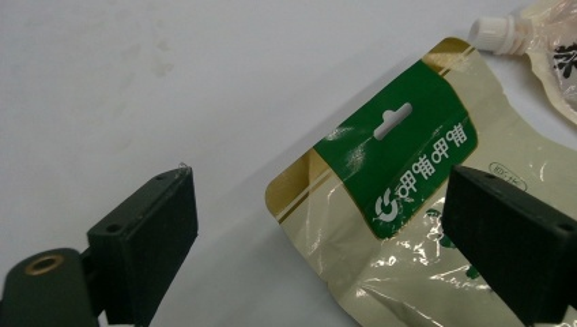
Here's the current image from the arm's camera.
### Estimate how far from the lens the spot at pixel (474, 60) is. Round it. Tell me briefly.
14 cm from the camera.

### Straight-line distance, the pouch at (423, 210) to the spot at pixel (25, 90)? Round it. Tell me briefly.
Straight line: 24 cm.

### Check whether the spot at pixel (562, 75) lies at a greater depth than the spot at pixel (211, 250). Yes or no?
yes

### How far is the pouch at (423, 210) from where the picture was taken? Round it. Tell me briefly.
I'd say 13 cm.

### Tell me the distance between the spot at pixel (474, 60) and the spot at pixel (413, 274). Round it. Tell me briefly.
I'd say 11 cm.

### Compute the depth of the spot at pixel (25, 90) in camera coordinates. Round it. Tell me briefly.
18 cm, roughly.

